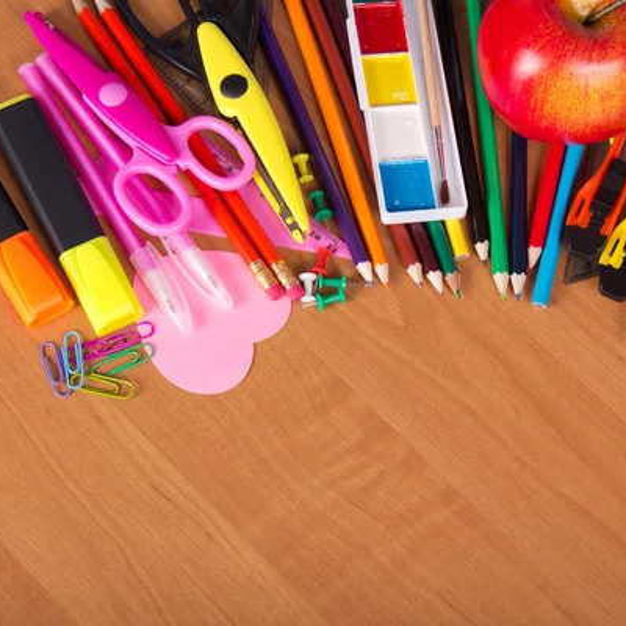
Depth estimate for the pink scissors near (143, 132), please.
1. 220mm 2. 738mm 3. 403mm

2.

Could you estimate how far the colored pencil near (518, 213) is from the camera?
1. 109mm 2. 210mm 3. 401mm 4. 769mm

4.

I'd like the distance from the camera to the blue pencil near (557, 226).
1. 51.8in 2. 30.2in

2.

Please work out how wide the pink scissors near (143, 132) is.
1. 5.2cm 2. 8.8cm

1.

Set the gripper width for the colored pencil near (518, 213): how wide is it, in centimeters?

0.7cm.

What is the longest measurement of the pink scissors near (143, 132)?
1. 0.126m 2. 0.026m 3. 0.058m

1.

